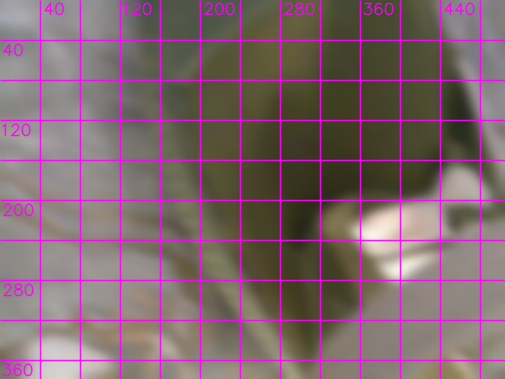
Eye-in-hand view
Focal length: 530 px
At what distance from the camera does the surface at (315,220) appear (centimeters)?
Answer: 13.7cm.
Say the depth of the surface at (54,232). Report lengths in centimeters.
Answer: Approximately 13.9cm.
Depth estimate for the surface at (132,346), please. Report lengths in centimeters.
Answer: Its depth is about 14.6cm.
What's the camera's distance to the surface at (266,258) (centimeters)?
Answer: I'd estimate 13.0cm.
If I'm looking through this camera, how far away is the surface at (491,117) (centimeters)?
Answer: Depth: 22.4cm.
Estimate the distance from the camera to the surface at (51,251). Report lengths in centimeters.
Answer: About 13.9cm.
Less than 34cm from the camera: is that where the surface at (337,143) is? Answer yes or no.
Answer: Yes
